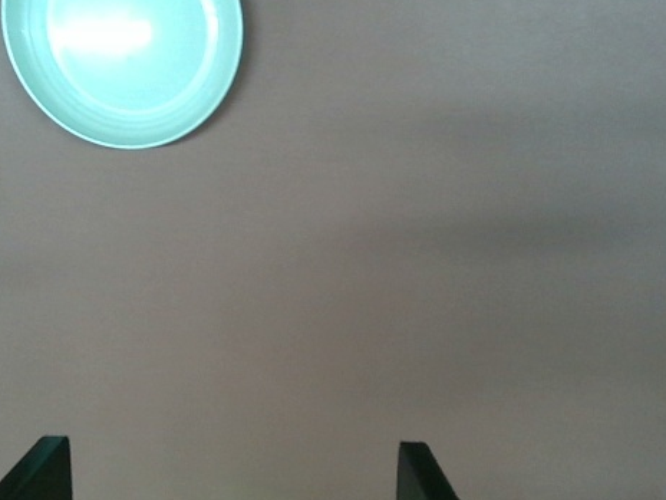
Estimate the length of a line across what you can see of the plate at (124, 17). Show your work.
True span ≈ 19.8 cm
Edges: (3, 29), (241, 29)
Span in the image = 241 - 3 = 238 px
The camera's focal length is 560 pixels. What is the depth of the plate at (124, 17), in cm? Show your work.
Distance from the camera = focal length * true span / span in the image = 560 * 19.8 / 238 = 46.6 cm
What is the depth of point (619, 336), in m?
0.590
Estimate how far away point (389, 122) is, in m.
0.513
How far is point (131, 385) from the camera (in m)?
0.597
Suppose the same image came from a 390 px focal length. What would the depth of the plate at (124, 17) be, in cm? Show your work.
Distance from the camera = focal length * true span / span in the image = 390 * 19.8 / 238 = 32.4 cm
